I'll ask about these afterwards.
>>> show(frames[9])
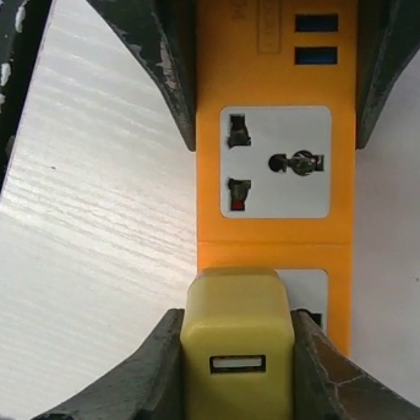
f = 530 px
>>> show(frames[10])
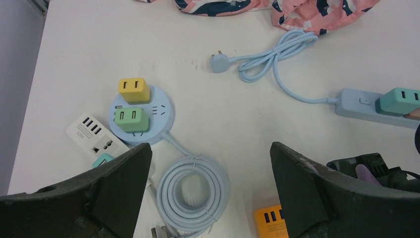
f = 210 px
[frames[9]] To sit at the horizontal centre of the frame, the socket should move left.
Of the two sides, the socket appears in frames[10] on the left.
